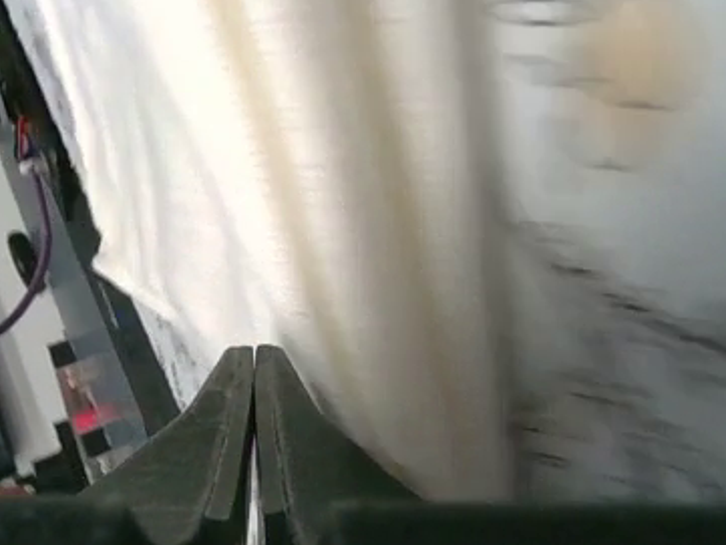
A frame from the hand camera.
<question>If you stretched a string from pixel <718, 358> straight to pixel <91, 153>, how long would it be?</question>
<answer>The distance is about 24.3 centimetres.</answer>
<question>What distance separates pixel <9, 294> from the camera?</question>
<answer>The depth is 240.4 centimetres.</answer>
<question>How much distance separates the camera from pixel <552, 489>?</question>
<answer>Estimated at 10.2 centimetres.</answer>
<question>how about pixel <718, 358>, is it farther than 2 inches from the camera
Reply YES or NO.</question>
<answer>YES.</answer>
